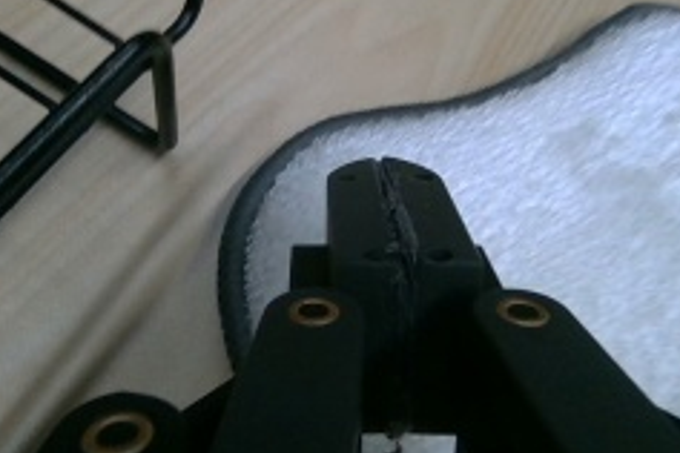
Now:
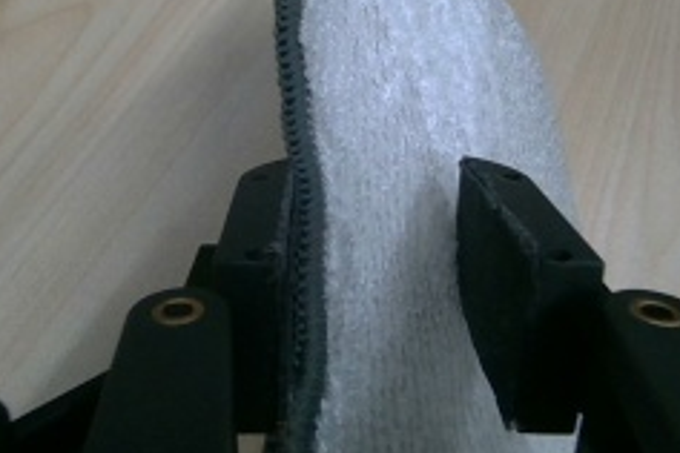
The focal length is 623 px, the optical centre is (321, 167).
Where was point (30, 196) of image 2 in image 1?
hidden
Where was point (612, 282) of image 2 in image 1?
out of view
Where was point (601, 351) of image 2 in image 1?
on the gripper
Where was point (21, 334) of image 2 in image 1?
out of view
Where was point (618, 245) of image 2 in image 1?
out of view
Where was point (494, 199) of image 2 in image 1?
on the gripper
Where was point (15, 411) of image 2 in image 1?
out of view
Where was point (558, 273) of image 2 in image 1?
on the gripper
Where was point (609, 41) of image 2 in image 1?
out of view
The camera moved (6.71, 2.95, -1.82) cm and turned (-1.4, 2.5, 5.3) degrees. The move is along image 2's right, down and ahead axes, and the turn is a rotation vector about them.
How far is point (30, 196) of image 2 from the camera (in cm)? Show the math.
Same point in image 1: hidden, so can't triangulate
Depth ≈ 14.6 cm
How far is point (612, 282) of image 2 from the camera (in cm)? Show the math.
Same point in image 1: out of view, so can't triangulate
Depth ≈ 15.9 cm
